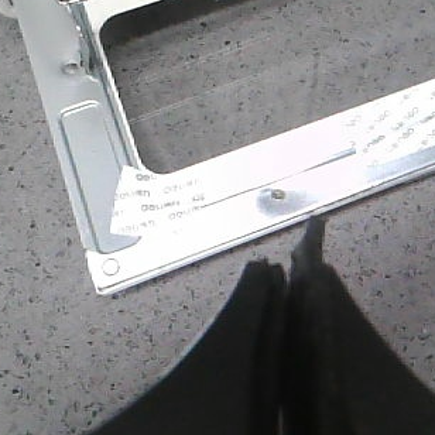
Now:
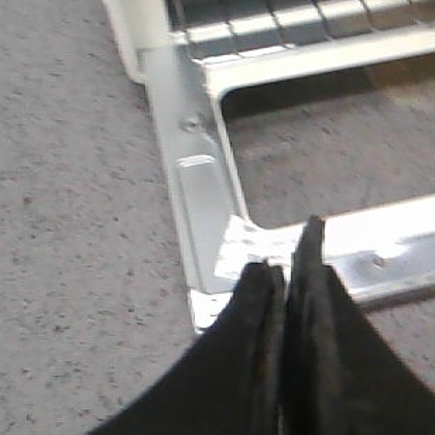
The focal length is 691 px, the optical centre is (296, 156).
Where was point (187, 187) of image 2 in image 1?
[72, 138]
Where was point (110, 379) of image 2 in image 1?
[26, 336]
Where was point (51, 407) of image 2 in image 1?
out of view
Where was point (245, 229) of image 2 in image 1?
[138, 178]
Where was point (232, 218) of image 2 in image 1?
[123, 168]
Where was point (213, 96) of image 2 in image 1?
[92, 29]
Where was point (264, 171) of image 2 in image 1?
[163, 98]
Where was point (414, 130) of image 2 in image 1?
[319, 32]
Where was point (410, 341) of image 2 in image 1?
hidden
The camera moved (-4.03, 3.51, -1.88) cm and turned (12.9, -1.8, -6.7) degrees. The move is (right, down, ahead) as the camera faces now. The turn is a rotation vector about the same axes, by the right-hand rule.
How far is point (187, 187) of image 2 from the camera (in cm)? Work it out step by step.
In image 1: (72, 138)
Lens distortion: small
Corrected for the turn = (72, 138) rotated by (-12.9, 1.8, 6.7) degrees = (87, 269)
Shift in x = 87 - 187 = -100 px
Pixels from centre = 87 - 296 = -209 px
Depth = (focal length × move right - pixels from centre × move ahead) / shift = (691 × (-4.03) - (-209) × (-1.88)) / (-100) = (-2784.73 - 392.92) / (-100) = -3177.65 / (-100) = 31.8 cm
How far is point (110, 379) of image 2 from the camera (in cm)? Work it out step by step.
In image 1: (26, 336)
Lens distortion: small
Corrected for the turn = (26, 336) rotated by (-12.9, 1.8, 6.7) degrees = (-1, 476)
Shift in x = -1 - 110 = -111 px
Pixels from centre = -1 - 296 = -297 px
Depth = (focal length × move right - pixels from centre × move ahead) / shift = (691 × (-4.03) - (-297) × (-1.88)) / (-111) = (-2784.73 - 558.36) / (-111) = -3343.09 / (-111) = 30.1 cm
